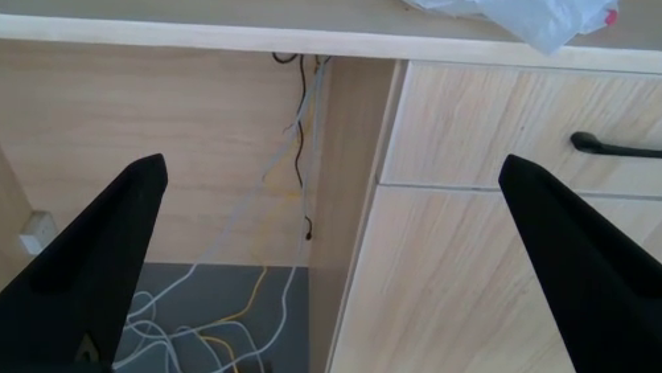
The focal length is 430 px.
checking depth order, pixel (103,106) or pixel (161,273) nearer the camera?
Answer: pixel (103,106)
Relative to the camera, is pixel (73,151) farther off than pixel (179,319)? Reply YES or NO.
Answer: NO.
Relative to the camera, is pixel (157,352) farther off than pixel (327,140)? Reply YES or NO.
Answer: YES.
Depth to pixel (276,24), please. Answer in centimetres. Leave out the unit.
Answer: 30.5
